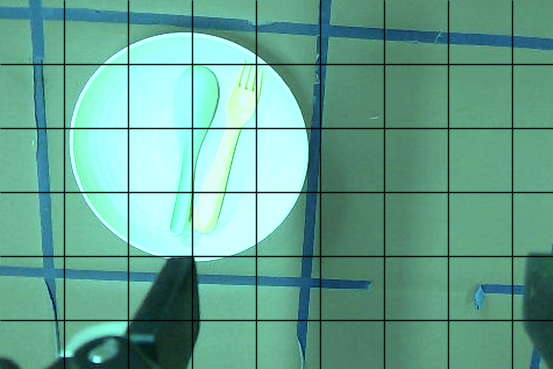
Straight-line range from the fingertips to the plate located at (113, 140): 37.0 cm.
